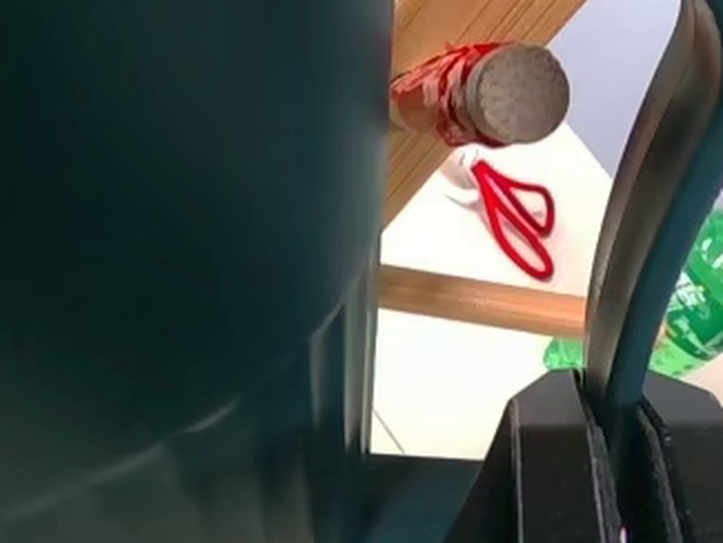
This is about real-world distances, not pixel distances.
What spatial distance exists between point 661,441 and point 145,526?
4.4 centimetres

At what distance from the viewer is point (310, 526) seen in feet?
0.302

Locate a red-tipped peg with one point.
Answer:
(483,94)

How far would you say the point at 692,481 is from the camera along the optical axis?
6.7 cm

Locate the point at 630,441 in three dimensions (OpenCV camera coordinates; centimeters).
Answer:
(2.5, 1.6, 7.8)

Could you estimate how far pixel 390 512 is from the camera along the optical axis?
108 mm

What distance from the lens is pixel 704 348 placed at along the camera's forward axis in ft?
1.311

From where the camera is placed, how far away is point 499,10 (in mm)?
157

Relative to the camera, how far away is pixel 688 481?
6.7 centimetres

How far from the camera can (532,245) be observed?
20.11 inches

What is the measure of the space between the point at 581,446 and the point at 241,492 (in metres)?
0.030

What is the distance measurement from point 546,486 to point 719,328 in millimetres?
356

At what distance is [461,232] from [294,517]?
40.5 centimetres

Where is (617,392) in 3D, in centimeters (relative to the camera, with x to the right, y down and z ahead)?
(2.5, 1.2, 8.2)

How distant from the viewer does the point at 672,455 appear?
6.9 centimetres
